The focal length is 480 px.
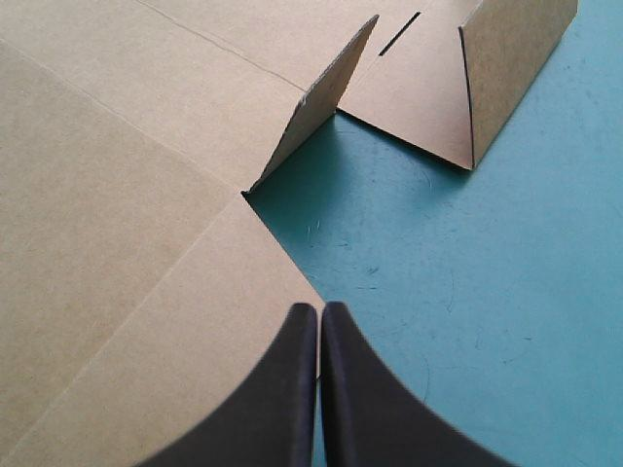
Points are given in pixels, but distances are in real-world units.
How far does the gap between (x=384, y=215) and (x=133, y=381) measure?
0.17 meters

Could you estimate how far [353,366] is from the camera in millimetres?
88

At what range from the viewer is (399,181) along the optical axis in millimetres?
311

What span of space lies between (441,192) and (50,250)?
23.8 centimetres

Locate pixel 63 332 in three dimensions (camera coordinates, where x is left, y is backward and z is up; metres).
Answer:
(0.129, -0.254, -0.064)

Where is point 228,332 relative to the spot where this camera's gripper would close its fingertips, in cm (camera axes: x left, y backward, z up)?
(4.5, -13.4, -3.2)

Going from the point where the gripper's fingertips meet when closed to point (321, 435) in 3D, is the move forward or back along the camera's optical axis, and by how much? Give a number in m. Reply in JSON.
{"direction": "forward", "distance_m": 0.112}

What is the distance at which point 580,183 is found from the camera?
1.028ft

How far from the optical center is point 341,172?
314 mm

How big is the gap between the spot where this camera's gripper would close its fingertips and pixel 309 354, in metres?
0.03

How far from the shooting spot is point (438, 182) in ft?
1.02

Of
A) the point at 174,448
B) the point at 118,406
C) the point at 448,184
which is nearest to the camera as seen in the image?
the point at 174,448

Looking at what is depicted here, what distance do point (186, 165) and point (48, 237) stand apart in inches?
3.53

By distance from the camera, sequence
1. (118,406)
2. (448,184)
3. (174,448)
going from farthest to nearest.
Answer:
1. (448,184)
2. (118,406)
3. (174,448)

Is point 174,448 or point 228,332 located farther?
point 228,332

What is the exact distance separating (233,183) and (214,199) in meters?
0.02

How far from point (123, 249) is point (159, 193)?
42mm

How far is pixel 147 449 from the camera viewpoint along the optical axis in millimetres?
228

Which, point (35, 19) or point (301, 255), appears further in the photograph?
point (35, 19)

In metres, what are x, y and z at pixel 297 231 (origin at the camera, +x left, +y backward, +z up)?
(0.008, -0.292, -0.012)

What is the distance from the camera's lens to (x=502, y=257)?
0.29 metres

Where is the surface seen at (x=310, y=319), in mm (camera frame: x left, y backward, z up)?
(0, -107, -24)

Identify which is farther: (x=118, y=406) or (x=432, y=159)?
(x=432, y=159)

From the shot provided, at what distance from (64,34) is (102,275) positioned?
0.687 feet

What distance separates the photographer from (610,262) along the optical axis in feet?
0.94

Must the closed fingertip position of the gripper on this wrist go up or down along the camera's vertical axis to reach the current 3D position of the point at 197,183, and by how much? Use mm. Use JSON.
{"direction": "up", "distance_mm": 50}

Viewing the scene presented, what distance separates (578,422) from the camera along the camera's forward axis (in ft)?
0.79
